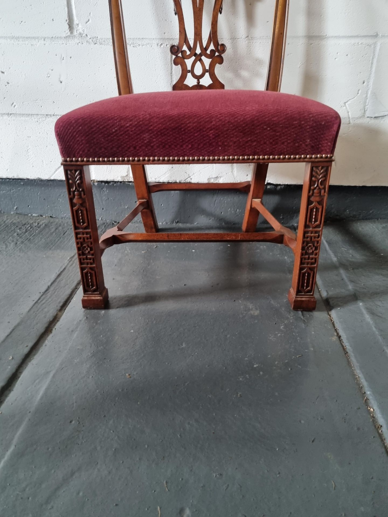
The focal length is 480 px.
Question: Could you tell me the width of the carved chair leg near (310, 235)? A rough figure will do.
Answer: Approx. 5 cm.

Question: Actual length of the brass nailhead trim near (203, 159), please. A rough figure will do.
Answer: Approx. 54 cm.

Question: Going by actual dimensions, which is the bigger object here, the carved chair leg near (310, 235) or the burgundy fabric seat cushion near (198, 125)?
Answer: The burgundy fabric seat cushion.

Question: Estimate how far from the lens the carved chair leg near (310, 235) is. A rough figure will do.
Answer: Approx. 106 cm.

